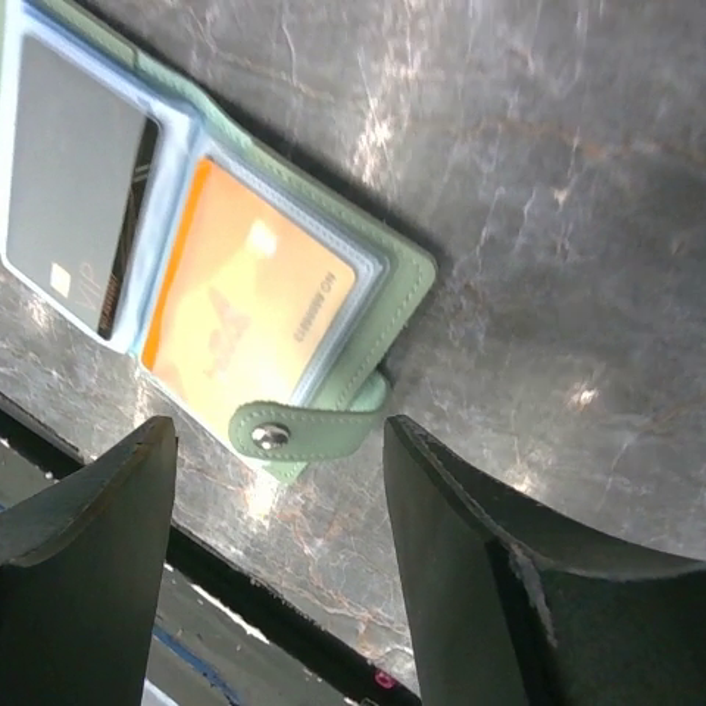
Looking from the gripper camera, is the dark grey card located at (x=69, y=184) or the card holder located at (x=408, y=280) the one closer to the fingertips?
The card holder.

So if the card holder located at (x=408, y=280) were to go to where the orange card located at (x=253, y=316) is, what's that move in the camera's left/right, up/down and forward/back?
4.0 cm to the left, 0.8 cm down, 2.5 cm forward.

